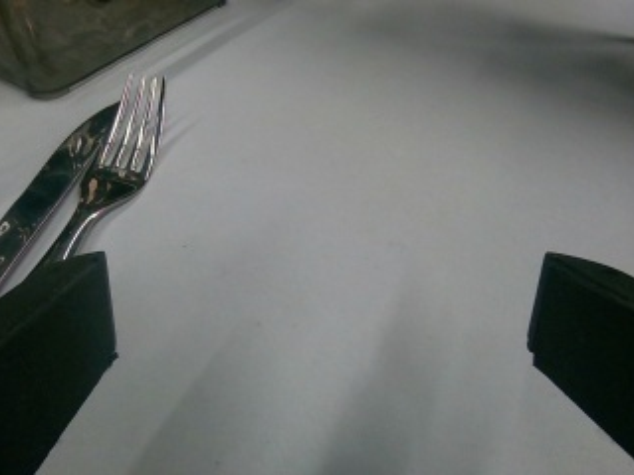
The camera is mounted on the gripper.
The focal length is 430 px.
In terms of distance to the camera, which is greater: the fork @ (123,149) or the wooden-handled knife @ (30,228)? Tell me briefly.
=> The fork, by depth.
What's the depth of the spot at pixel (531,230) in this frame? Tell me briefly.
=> Estimated at 191 millimeters.
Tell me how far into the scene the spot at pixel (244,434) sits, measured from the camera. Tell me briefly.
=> About 117 millimeters from the camera.
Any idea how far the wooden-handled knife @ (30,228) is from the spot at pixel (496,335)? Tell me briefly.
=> I get 165 millimeters.
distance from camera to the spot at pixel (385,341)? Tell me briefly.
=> Around 144 millimeters.
